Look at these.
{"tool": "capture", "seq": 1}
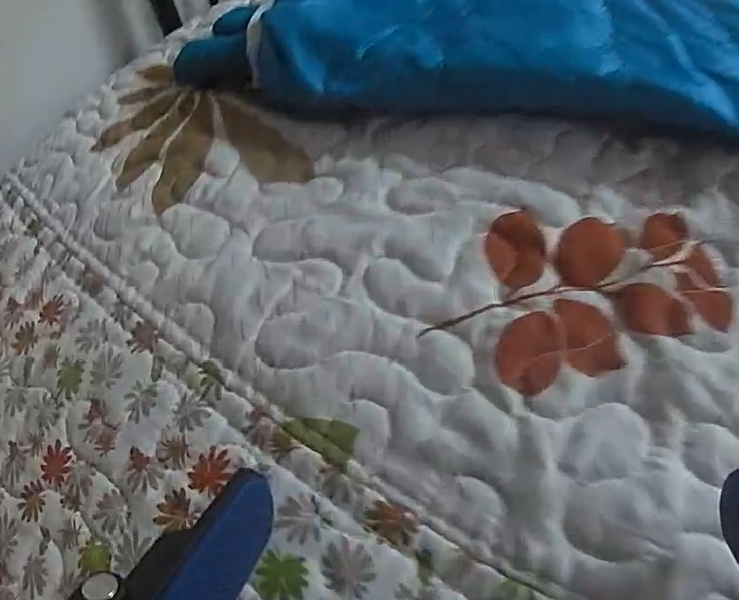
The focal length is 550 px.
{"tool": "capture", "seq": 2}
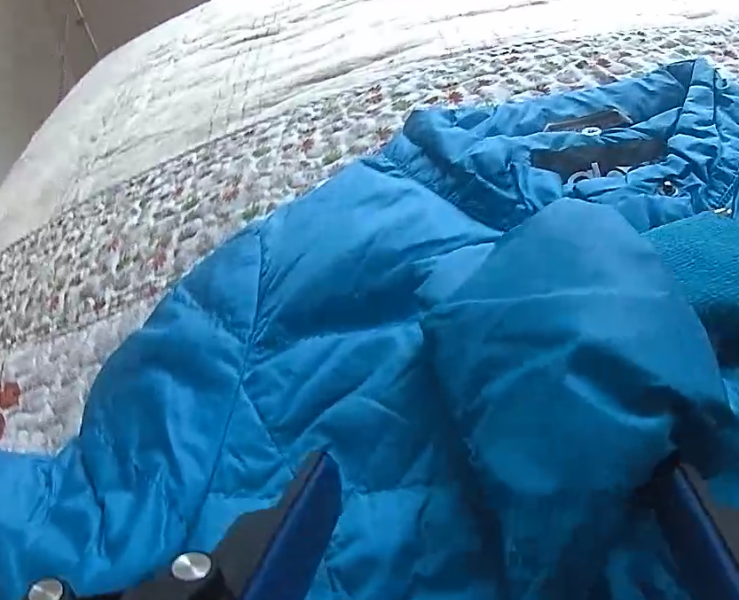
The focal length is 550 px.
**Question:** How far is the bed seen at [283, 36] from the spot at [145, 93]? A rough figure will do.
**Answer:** 7 inches

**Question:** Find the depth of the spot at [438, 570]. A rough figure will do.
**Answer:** 6 inches

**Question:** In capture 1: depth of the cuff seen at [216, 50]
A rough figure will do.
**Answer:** 9 inches

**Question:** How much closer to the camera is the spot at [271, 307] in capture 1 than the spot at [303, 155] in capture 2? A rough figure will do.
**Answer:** 7 inches

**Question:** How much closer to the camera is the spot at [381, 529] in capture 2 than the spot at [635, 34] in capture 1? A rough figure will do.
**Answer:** 1 inch

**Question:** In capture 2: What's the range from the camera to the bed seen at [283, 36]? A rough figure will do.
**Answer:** 22 inches

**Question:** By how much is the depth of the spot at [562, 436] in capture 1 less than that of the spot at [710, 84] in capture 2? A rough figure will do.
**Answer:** 4 inches

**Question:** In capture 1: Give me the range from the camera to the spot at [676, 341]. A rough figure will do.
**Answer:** 5 inches

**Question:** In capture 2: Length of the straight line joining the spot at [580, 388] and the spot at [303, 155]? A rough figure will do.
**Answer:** 11 inches

